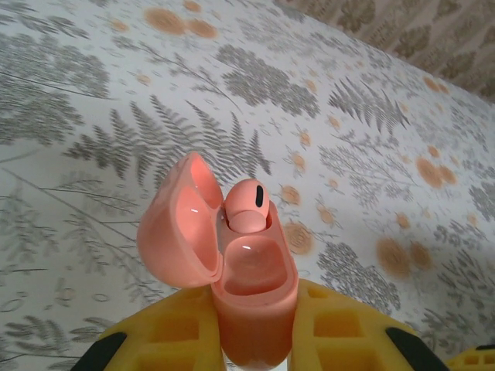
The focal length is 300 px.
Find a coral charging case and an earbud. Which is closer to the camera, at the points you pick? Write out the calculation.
Coral charging case: pixel (188, 245), depth ≈ 6.2 cm
Earbud: pixel (246, 201), depth ≈ 9.4 cm
Compare the depths: 6.2 < 9.4
Closer to the camera: coral charging case
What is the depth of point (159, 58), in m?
0.280
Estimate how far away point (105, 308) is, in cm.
16.3
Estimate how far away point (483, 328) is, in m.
0.288
